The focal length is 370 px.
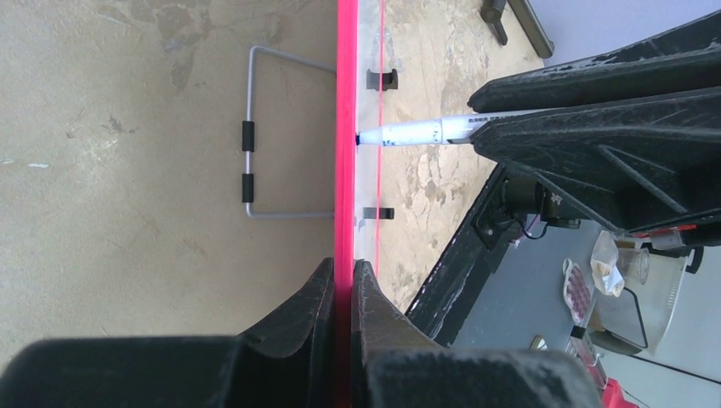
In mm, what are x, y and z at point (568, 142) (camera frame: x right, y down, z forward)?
(62, -20, 112)

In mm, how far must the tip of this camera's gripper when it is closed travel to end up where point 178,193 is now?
208

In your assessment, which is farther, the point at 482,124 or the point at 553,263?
the point at 553,263

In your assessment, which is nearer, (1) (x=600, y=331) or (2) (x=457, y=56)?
(2) (x=457, y=56)

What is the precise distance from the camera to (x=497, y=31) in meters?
0.57

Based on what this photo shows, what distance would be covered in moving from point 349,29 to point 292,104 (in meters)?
0.26

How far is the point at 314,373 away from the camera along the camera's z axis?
67 millimetres

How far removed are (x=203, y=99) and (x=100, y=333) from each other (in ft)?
0.64

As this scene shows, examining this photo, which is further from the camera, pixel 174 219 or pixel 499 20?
pixel 499 20

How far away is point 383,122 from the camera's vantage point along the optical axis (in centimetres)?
43.4

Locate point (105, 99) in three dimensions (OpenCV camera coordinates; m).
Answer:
(-0.187, -0.077, 0.258)

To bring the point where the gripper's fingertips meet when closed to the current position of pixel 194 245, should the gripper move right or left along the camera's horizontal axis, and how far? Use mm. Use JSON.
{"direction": "left", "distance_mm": 136}

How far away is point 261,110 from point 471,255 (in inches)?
15.03

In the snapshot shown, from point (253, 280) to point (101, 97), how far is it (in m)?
0.19

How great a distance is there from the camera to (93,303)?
0.26m

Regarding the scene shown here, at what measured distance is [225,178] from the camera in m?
0.32

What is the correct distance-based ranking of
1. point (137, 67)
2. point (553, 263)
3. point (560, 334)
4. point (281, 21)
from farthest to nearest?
point (560, 334) → point (553, 263) → point (281, 21) → point (137, 67)

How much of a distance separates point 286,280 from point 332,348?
0.28 metres

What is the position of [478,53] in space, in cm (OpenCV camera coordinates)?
(17.0, -23.3, 55.3)

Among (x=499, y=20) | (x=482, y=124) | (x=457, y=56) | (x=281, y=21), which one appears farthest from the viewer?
(x=499, y=20)

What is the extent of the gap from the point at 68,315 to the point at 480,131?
0.30m

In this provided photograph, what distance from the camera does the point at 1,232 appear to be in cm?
22.8

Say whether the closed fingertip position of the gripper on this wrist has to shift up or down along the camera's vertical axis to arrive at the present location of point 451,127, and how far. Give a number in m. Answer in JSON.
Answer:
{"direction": "up", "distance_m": 0.051}

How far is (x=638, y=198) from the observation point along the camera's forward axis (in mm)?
138

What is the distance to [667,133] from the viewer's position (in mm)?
100

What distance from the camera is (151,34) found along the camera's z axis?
274mm

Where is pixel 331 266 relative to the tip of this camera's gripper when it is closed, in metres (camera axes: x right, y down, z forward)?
(-0.005, -0.003, -0.017)
